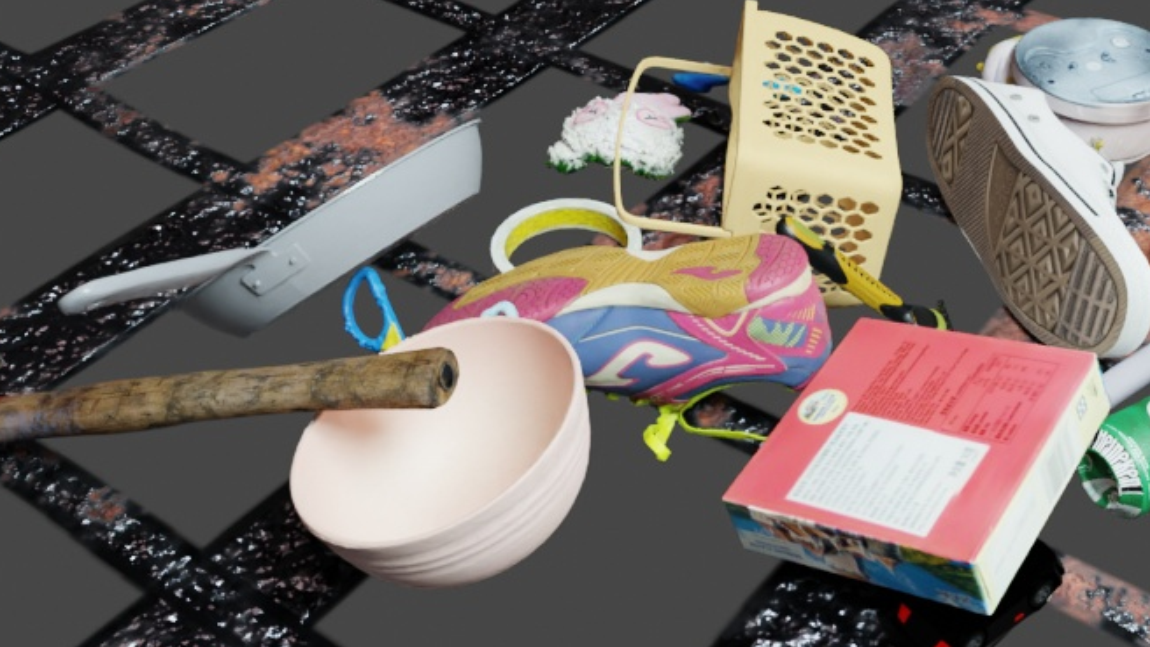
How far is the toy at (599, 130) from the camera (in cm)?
111.2
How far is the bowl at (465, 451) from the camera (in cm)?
80.0
